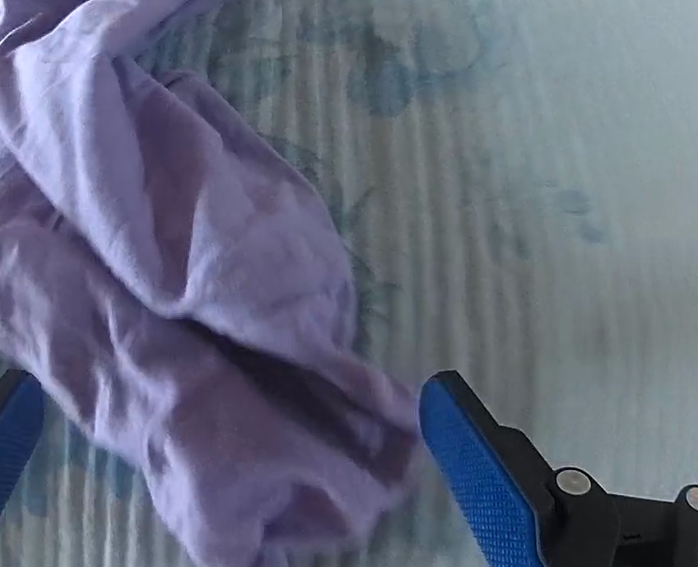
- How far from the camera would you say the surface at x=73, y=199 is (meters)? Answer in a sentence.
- Along the camera's viewing axis, the surface at x=73, y=199 is 0.147 m out.
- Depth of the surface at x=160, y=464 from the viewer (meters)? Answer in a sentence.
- The range from the camera to the surface at x=160, y=464 is 0.137 m.
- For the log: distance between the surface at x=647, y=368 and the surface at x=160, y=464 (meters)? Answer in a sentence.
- The Euclidean distance from the surface at x=647, y=368 to the surface at x=160, y=464 measures 0.165 m.
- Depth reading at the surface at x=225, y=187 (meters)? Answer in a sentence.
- The estimated depth of the surface at x=225, y=187 from the camera is 0.153 m.
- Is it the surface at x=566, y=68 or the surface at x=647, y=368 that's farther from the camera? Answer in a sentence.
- Checking the surface at x=566, y=68 against the surface at x=647, y=368, the farther from the camera turns out to be the surface at x=566, y=68.
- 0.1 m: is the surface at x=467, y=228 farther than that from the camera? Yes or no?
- Yes.
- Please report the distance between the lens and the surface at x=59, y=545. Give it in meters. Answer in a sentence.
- Relative to the camera, the surface at x=59, y=545 sits at a depth of 0.152 m.
